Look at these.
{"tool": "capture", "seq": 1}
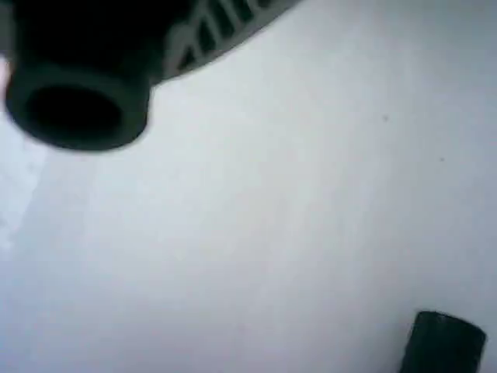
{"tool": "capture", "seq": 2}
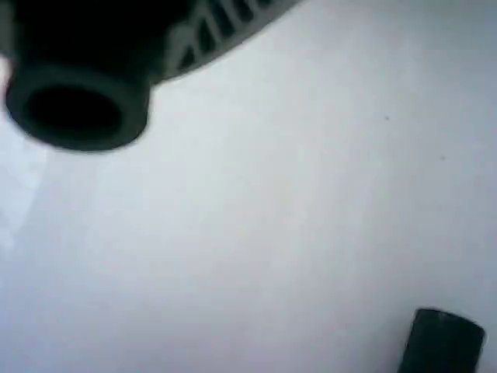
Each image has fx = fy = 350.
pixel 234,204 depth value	0.228 m
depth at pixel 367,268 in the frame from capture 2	0.239 m
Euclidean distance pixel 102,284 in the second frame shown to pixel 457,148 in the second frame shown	0.246 m
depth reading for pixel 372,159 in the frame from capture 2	0.226 m
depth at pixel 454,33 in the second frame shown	0.213 m
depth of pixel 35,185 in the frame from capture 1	0.221 m
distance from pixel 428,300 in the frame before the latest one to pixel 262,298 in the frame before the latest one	0.115 m
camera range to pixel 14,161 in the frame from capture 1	0.218 m
